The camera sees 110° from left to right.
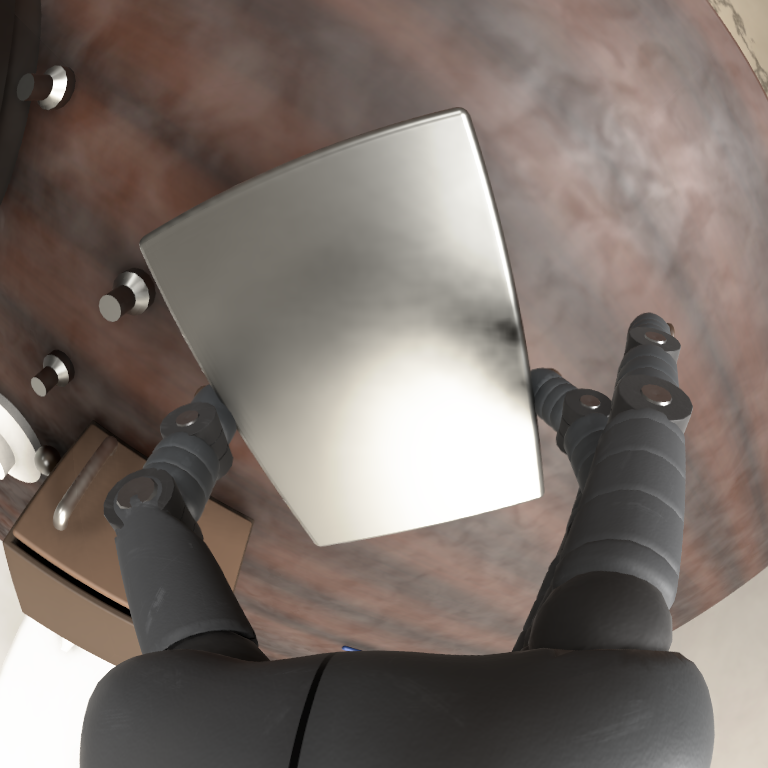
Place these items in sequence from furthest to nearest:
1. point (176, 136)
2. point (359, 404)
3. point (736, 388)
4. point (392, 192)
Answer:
point (736, 388)
point (176, 136)
point (359, 404)
point (392, 192)

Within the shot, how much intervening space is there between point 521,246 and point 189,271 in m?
0.16

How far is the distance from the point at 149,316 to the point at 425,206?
19.7cm

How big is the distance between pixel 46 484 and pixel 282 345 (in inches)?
8.69

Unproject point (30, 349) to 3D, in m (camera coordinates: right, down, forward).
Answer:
(-0.276, -0.027, 0.225)

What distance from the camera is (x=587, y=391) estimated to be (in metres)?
0.11

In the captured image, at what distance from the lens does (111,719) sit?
0.03 metres

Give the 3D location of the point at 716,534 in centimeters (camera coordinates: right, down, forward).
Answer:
(41.6, 18.8, 35.2)

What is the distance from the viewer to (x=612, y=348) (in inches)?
8.79

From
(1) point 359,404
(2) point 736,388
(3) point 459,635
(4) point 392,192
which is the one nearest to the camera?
(4) point 392,192

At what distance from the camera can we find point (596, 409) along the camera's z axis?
4.15 inches

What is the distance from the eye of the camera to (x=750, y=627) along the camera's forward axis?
2.251ft

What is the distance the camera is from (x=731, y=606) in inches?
30.96

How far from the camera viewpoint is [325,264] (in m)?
0.10

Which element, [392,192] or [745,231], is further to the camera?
[745,231]

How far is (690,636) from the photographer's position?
845 millimetres

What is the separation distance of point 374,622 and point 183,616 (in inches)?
17.17

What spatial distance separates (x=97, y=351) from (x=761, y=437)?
0.58 metres

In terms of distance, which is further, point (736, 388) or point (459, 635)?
point (459, 635)

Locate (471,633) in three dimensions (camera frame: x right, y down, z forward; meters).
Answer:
(0.114, 0.324, 0.441)

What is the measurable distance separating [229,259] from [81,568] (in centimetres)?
21.7

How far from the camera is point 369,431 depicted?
12.9 centimetres

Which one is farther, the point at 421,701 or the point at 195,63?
the point at 195,63
